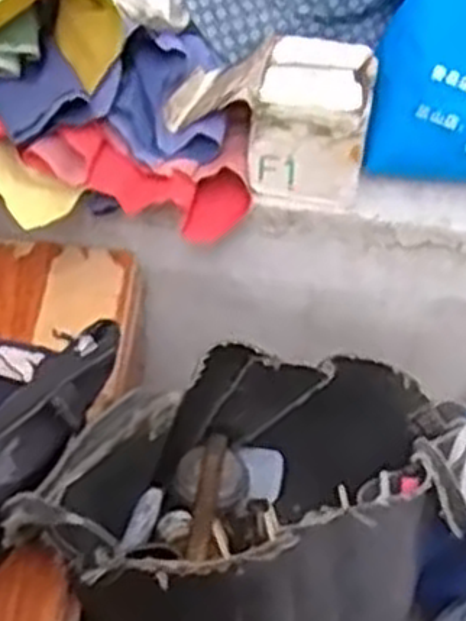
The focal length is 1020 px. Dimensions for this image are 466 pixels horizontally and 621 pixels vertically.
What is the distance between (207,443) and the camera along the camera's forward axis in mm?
926

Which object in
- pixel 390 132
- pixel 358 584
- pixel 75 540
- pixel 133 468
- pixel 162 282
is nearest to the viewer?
pixel 75 540

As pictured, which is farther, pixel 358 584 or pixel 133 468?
pixel 133 468

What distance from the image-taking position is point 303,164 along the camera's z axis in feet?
2.811

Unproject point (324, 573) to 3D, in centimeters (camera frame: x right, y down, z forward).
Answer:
(6.0, 17.2, 66.0)

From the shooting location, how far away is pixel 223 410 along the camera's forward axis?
86.0 centimetres

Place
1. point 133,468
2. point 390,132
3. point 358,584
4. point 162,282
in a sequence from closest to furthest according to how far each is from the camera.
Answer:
point 358,584 < point 133,468 < point 390,132 < point 162,282

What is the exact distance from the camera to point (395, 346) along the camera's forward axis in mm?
949

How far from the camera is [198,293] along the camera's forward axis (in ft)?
3.155

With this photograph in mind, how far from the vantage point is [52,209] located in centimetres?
83.7

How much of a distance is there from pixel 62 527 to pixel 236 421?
283mm

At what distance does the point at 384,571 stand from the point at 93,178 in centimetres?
38.8

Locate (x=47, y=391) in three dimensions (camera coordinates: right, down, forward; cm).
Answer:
(-12.1, 5.3, 66.4)

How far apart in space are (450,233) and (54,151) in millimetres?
342

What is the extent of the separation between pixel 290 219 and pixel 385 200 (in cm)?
8.5

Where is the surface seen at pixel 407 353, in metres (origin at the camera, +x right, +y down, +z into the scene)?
(0.164, 0.041, 0.950)

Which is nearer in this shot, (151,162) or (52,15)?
(151,162)

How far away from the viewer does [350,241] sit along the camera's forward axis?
898 mm

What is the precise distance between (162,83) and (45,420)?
0.353 m

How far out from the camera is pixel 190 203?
34.22 inches

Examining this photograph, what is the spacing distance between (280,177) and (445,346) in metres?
0.230

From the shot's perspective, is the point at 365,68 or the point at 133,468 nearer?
the point at 133,468

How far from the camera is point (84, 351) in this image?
2.216 feet
